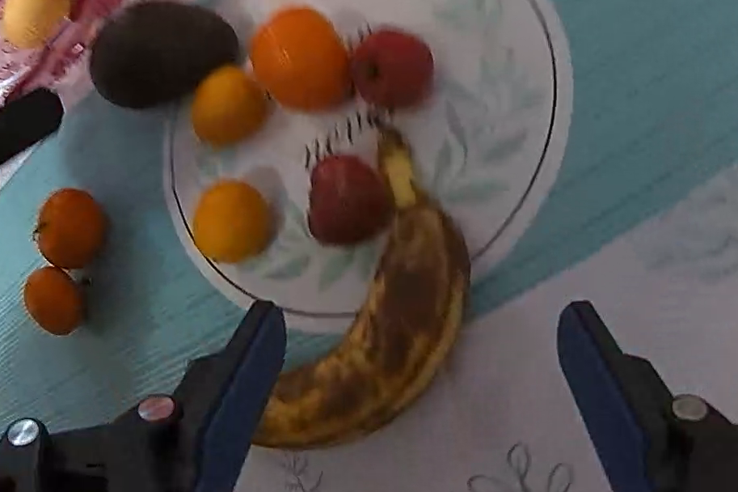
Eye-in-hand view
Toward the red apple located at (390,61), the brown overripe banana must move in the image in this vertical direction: up.
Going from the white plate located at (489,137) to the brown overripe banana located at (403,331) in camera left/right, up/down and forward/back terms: 3.2cm to the left, 6.4cm down and 3.8cm back.
